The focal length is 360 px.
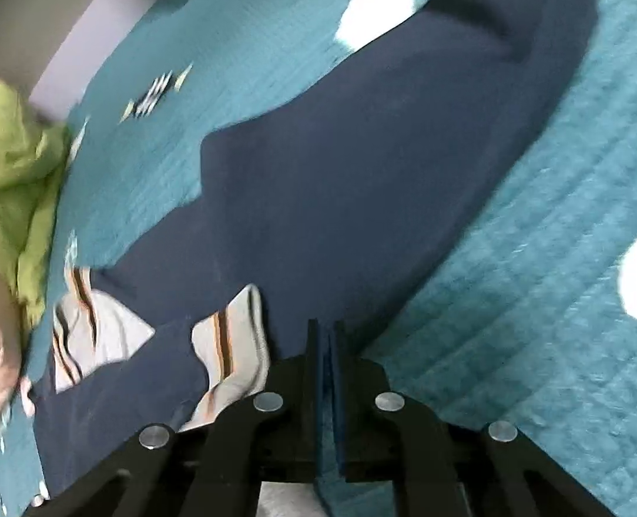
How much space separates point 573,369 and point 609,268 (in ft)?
0.142

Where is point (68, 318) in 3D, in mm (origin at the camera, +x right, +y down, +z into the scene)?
(-307, 78, 363)

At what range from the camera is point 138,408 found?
9.30 inches

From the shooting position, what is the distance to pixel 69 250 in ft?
1.443

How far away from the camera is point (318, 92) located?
22.1 centimetres

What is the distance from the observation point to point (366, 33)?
22.3 centimetres

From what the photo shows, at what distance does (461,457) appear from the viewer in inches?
2.66

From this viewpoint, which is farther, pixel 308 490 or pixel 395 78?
pixel 395 78

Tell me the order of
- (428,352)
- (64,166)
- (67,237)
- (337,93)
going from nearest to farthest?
(428,352) → (337,93) → (67,237) → (64,166)

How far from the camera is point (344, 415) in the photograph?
80 mm

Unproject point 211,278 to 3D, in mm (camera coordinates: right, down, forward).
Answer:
(-72, 14, 236)

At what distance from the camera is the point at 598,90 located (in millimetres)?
126

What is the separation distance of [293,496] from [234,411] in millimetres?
123

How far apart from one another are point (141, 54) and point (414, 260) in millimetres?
616

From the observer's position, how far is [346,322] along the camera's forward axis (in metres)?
0.176

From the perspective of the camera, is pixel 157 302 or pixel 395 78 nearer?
pixel 395 78

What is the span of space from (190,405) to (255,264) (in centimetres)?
10.1

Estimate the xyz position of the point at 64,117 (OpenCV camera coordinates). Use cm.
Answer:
(-66.7, -36.0, 71.9)

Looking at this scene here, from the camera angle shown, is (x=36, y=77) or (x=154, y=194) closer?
(x=154, y=194)

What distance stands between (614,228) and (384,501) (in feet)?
0.518

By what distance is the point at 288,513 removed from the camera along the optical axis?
157mm

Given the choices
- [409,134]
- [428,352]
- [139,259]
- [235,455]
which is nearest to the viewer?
[235,455]

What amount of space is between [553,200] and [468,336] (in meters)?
0.069
